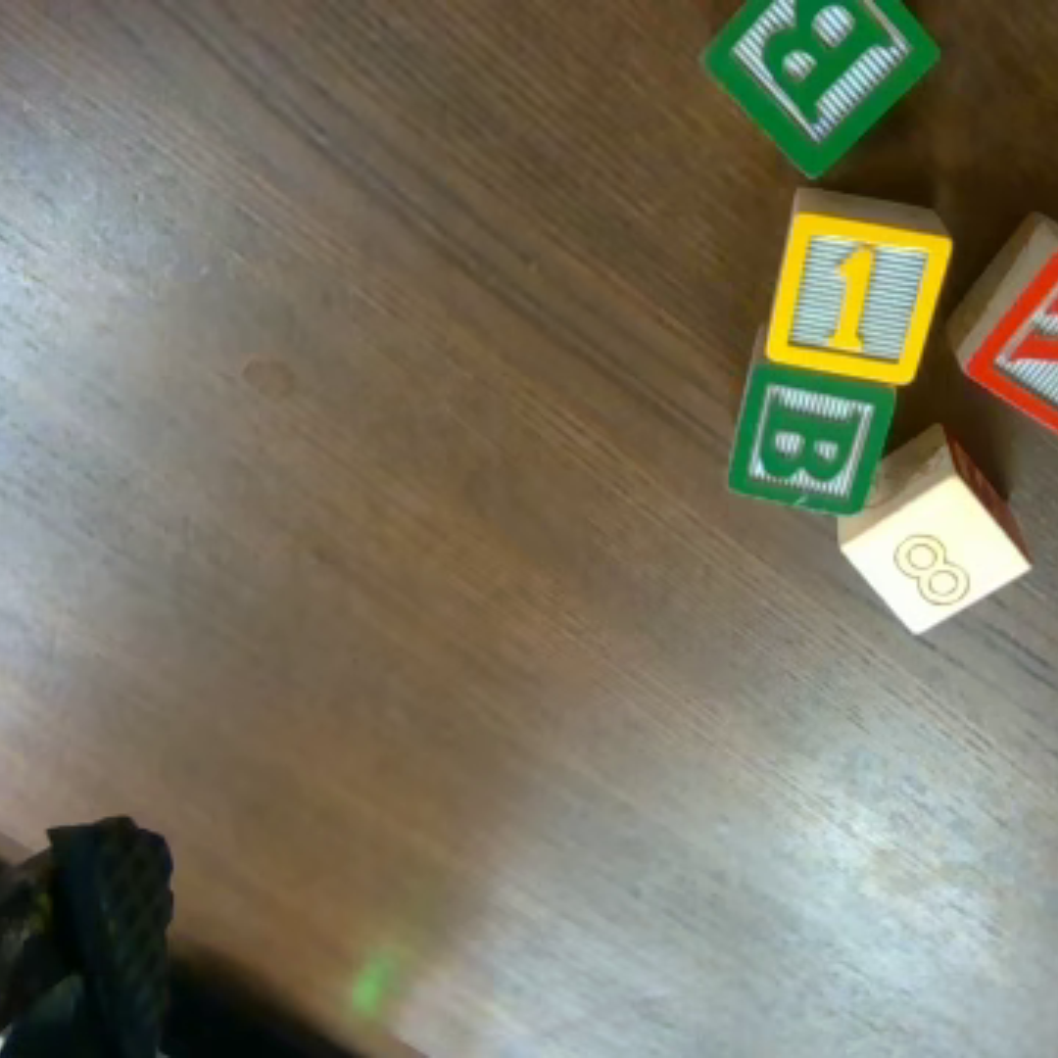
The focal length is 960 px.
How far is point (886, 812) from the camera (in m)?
0.283
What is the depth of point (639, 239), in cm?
21.7
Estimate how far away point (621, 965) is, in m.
0.338
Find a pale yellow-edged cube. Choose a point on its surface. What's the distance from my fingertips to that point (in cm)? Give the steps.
Where the fingertips would meet: at (626, 868), depth: about 9.5 cm
Pale yellow-edged cube: at (933, 545), depth: about 20.7 cm
Ahead = object depth - fingertip depth = 20.7 - 9.5 = 11.2 cm
Right of the fingertips: about 6.5 cm
Down from the fingertips: about -3.1 cm
Distance = sqrt(ahead^2 + right^2 + down^2) = sqrt(11.2^2 + 6.5^2 + (-3.1)^2) = 13.3 cm
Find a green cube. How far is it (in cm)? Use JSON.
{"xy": [815, 60], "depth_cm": 16.7}
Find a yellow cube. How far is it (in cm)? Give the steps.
Pixel: (865, 248)
Edge pixels: (841, 376), (878, 200)
Apparent size = sqrt((878 - 841)^2 + (376 - 200)^2) = 180 px
Actual size: about 3.4 cm
Depth = focal length * actual size / apparent size = 960 * 3.4 / 180 = 18.1 cm
